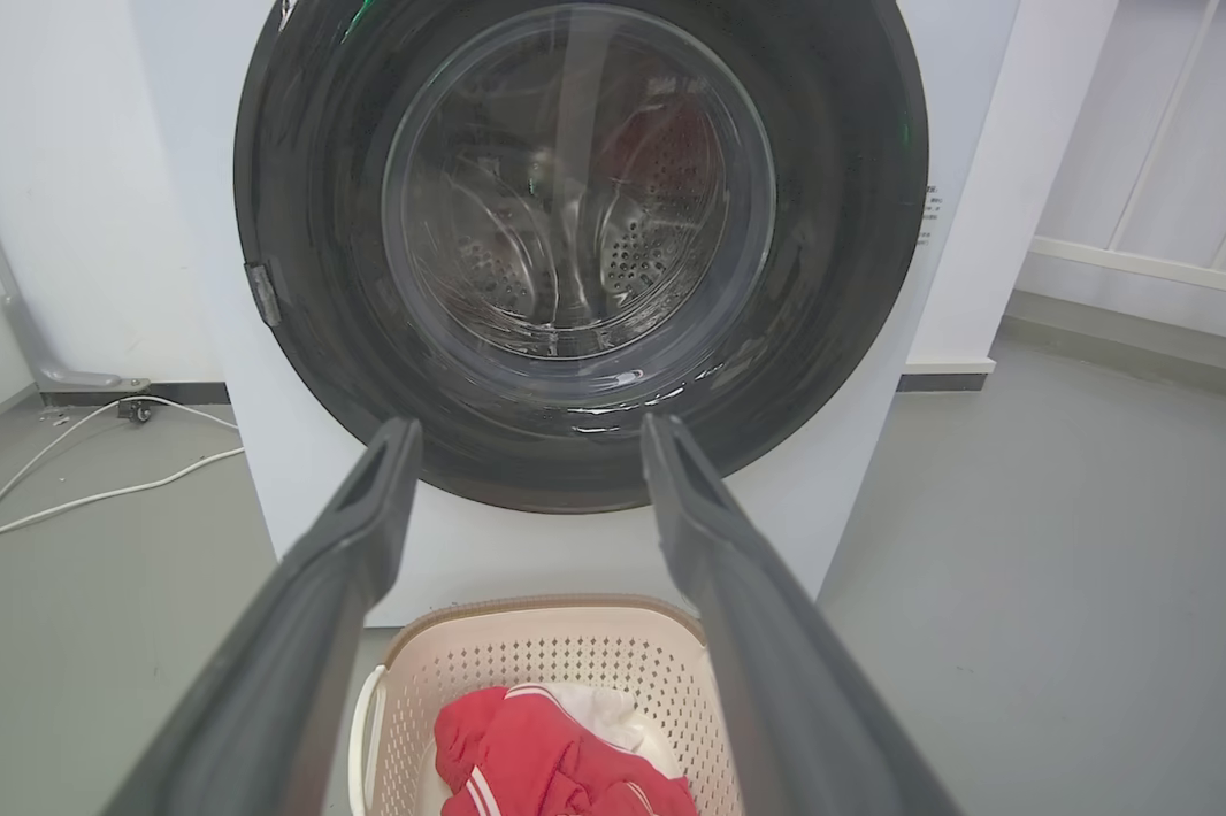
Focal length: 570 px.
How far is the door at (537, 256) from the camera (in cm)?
41.9
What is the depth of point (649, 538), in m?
0.595
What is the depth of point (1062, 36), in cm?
88.1
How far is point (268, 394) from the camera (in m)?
0.496
